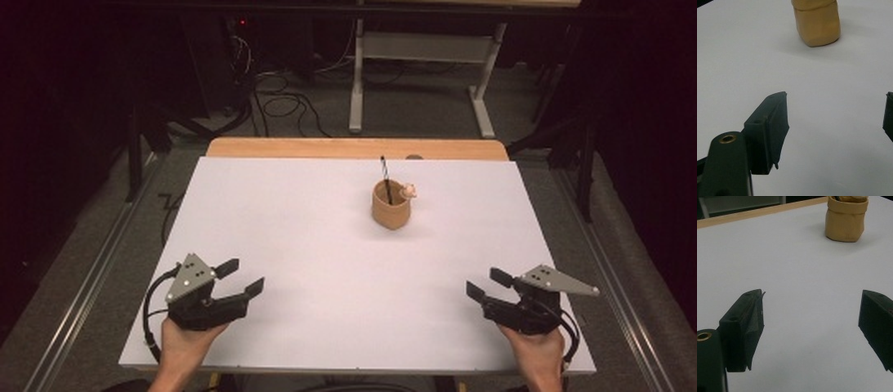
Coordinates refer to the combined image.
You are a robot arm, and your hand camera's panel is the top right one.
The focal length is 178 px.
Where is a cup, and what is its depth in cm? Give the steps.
Position in the image: (816, 22)
Edges: (796, 24), (838, 19)
Apparent size = sqrt((838 - 796)^2 + (24 - 19)^2) = 42 px
Real size: about 6.6 cm
Distance = focal length * real size / apparent size = 178 * 6.6 / 42 = 28.0 cm
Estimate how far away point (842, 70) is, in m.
0.241
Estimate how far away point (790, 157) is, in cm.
16.7
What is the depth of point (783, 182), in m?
0.152
